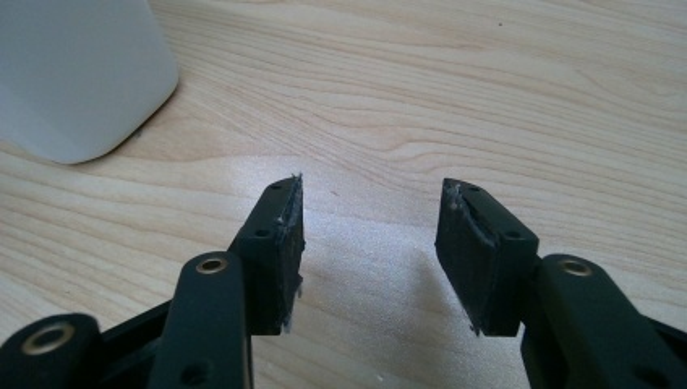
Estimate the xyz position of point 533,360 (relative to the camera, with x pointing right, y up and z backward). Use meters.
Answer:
(0.037, -0.032, -0.067)

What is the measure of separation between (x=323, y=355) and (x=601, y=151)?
0.133 meters

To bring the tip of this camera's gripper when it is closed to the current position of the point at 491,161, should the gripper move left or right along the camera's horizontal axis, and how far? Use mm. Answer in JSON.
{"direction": "right", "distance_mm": 50}

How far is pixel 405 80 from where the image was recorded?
0.165m

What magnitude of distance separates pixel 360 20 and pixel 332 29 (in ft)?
0.055

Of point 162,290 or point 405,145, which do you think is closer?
point 162,290

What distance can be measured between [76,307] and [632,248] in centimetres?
18.8

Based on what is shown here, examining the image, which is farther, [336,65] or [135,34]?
[336,65]

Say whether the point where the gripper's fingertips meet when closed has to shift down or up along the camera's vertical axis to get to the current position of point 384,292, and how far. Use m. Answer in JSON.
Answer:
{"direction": "down", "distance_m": 0.025}

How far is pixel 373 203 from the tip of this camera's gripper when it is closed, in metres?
0.020

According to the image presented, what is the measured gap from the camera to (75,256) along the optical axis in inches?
4.90

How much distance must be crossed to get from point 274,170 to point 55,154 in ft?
0.277

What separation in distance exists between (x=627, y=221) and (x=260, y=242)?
0.427 ft

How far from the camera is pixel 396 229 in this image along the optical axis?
126 mm

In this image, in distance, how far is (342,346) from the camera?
0.107 meters

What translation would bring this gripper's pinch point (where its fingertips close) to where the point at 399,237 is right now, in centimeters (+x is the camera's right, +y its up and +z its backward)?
(1.1, -0.9, -1.2)

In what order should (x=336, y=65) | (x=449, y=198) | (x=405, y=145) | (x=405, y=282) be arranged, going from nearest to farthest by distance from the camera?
(x=449, y=198)
(x=405, y=282)
(x=405, y=145)
(x=336, y=65)

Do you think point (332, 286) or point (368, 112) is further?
point (368, 112)

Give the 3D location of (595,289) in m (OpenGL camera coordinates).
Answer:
(0.045, -0.017, -0.062)

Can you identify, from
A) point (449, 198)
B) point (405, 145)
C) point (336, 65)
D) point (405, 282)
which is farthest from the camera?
point (336, 65)

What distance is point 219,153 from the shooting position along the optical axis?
0.479ft

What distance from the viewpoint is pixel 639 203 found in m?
0.128

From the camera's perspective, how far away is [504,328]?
77mm

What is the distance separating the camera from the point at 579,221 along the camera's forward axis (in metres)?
0.125

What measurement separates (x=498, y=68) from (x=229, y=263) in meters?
0.156

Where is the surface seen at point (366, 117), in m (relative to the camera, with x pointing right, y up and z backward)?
(0.011, 0.033, -0.154)

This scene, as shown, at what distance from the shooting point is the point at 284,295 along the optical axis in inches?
3.00
